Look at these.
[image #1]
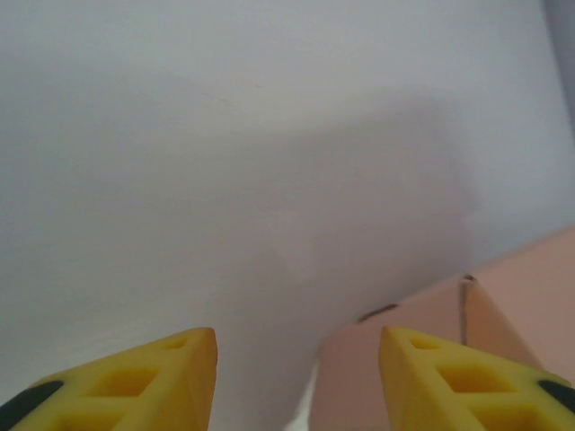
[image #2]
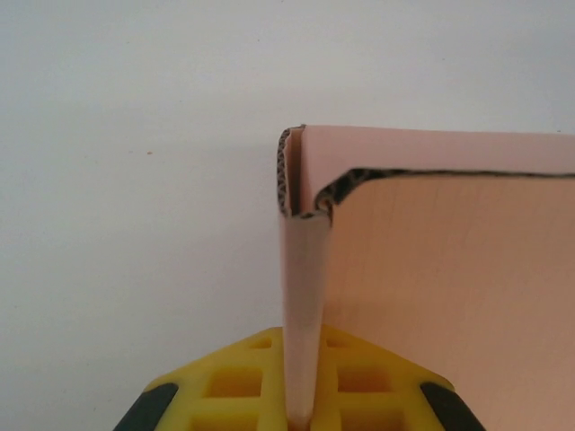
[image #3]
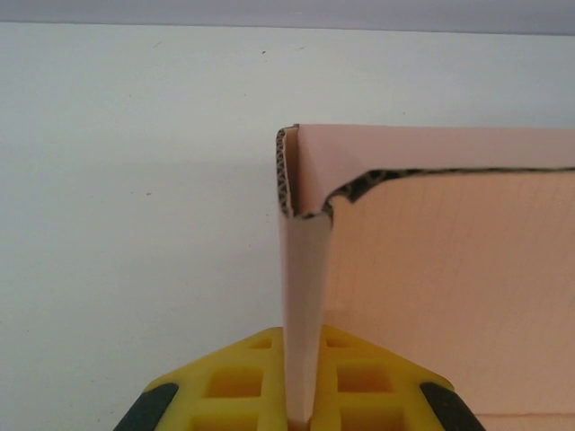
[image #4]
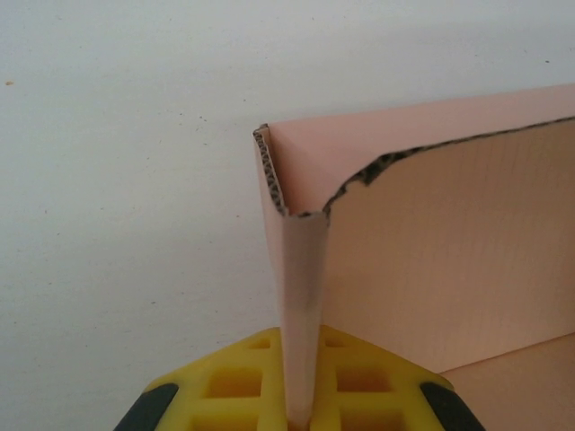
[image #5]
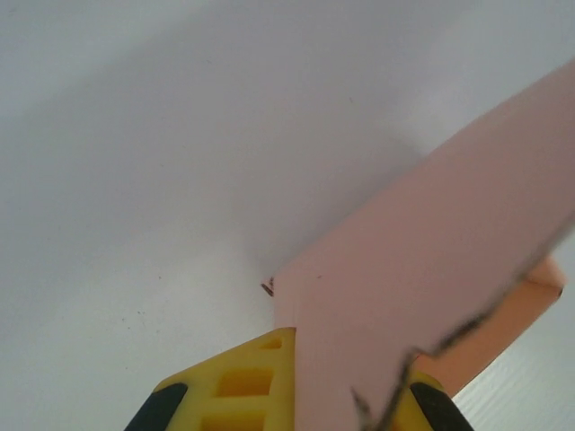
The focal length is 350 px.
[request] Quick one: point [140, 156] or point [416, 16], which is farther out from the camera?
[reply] point [416, 16]
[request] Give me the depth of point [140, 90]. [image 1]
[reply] about 14.4 cm
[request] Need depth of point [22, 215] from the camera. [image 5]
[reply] about 22.0 cm
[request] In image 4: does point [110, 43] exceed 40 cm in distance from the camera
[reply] no
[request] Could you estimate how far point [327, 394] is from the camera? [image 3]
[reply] about 6.1 cm
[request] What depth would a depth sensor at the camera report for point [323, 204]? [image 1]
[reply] about 20.1 cm
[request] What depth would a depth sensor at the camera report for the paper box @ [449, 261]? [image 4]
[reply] about 12.3 cm
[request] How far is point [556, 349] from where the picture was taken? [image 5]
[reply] about 23.9 cm
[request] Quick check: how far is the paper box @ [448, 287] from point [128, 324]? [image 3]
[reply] about 17.9 cm
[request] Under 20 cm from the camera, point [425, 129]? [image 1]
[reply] no
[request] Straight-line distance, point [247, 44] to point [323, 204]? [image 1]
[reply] about 9.5 cm
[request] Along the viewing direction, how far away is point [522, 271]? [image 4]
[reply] about 13.0 cm
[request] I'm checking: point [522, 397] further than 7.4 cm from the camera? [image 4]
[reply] yes
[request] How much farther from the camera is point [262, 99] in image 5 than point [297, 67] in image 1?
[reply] 4.7 cm
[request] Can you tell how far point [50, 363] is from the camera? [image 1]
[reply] about 11.2 cm
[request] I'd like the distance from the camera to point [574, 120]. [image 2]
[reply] about 28.0 cm
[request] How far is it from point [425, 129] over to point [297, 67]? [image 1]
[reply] about 13.9 cm
